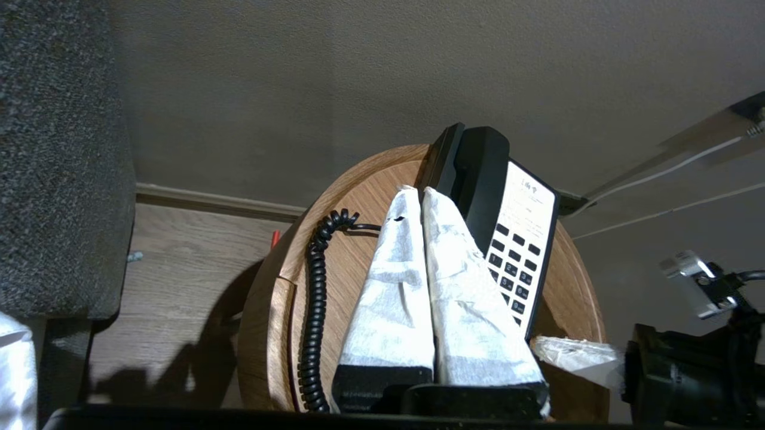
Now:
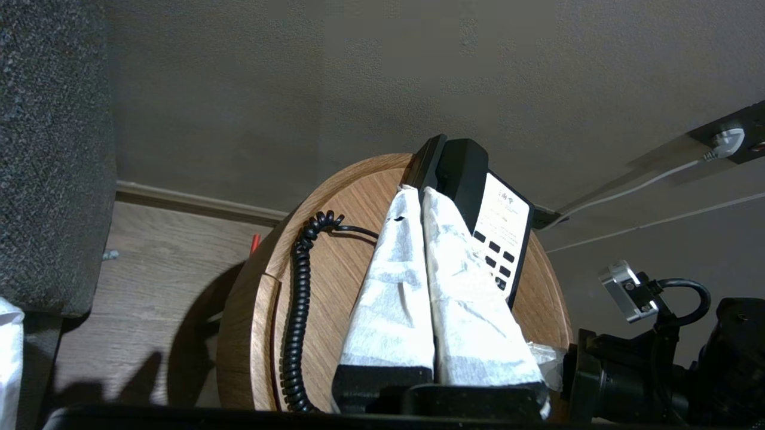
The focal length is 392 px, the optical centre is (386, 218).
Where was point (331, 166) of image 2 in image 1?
[347, 160]
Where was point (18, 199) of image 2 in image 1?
[23, 212]
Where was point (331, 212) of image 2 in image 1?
[345, 211]
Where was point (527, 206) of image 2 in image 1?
[552, 195]
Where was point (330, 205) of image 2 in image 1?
[345, 203]
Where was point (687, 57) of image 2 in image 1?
[730, 24]
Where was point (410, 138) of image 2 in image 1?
[427, 127]
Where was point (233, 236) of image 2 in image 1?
[253, 234]
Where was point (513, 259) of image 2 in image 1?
[538, 251]
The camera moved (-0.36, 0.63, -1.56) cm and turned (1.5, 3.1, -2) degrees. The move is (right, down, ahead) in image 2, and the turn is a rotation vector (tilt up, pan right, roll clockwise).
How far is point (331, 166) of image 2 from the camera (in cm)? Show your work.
Match in image 1: (347, 160)
Lens distortion: small
Corrected for the turn = (347, 160) rotated by (-1.5, -3.1, 2) degrees = (328, 168)
Parallax in x = 328 - 331 = -3 px, too small to triangulate
Estimated depth: about 68.1 cm
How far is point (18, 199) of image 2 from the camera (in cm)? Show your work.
Match in image 1: (23, 212)
Lens distortion: small
Corrected for the turn = (23, 212) rotated by (-1.5, -3.1, 2) degrees = (-18, 208)
Parallax in x = -18 - 18 = -36 px
Pixels from centre = -18 - 386 = -404 px
Depth = (focal length * move right - pixels from centre * move ahead) / parallax = (392 * (-0.36) - (-404) * (-1.56)) / (-36) = (-141.12 - 630.24) / (-36) = -771.36 / (-36) = 21.4 cm
